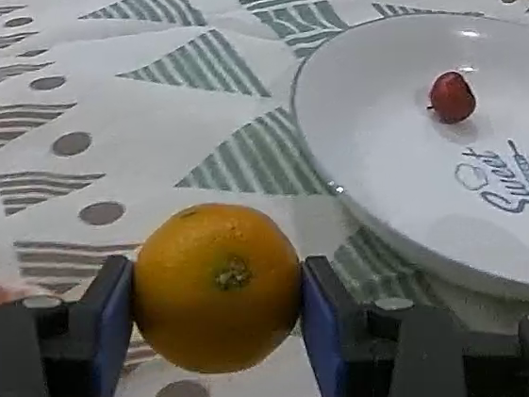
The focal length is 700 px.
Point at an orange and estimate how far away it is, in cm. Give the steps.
Location: (220, 274)
Edges: (216, 204), (216, 372)
Size in the image = 372 - 204 = 168 px
Real size ≈ 3.3 cm
Depth = focal length * real size / size in the image = 700 * 3.3 / 168 = 13.8 cm
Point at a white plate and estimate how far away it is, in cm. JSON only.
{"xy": [487, 202], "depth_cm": 29.9}
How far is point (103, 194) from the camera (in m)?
0.30
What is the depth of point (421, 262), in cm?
24.2
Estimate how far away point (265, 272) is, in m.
0.13
